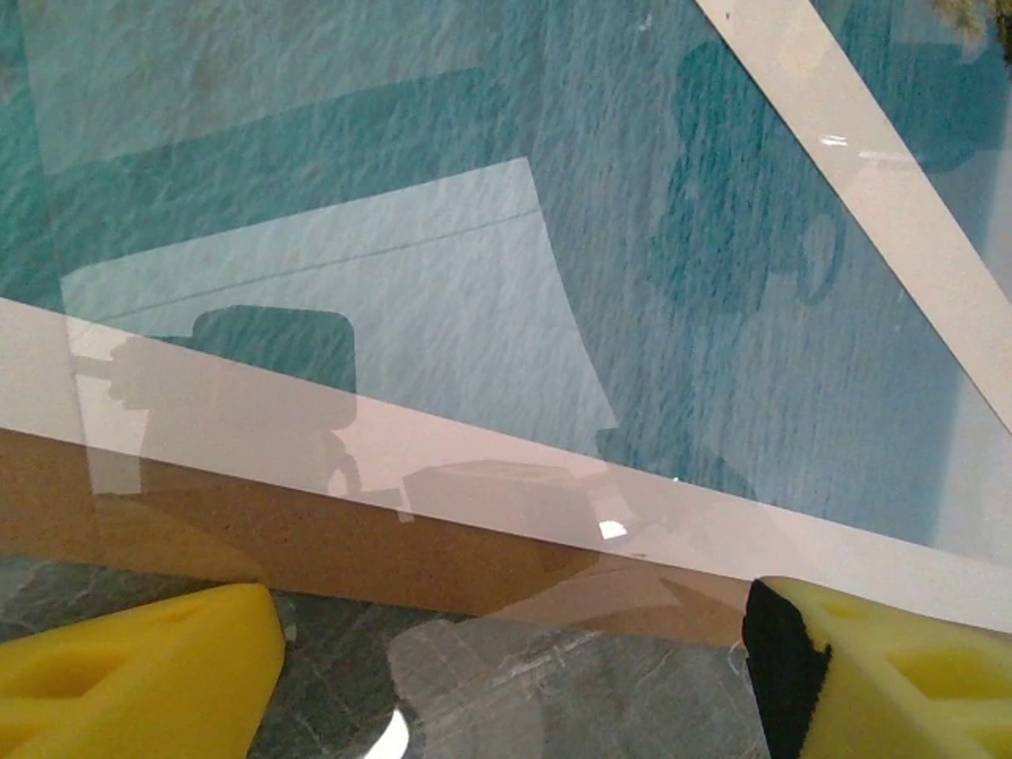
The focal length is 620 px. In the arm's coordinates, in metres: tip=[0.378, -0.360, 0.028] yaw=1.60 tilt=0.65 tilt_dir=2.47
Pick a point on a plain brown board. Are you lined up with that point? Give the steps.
Plain brown board: pixel (317, 546)
Going straight down, the gripper lands at: (477, 590)
Offset right in the picture ≈ -0.026 m
Offset up in the picture ≈ 0.011 m
Picture right, in the arm's axes = (cos(yaw), sin(yaw)) = (cos(1.60), sin(1.60)) = (-0.029, 1.000)
Picture up, in the arm's axes = (-sin(yaw), cos(yaw)) = (-1.000, -0.029)
Move = offset right × picture right + offset up × picture up = -0.026 × (-0.029, 1.000) + 0.011 × (-1.000, -0.029) = (-0.010, -0.026) m
Goal = tip + move = (0.378, -0.360) + (-0.010, -0.026) = (0.368, -0.386) m
Length of the move = √((-0.010)² + (-0.026)²) = 0.028 m
Lined up (within 0.02 m)? 0.028 ≥ 0.02, so no
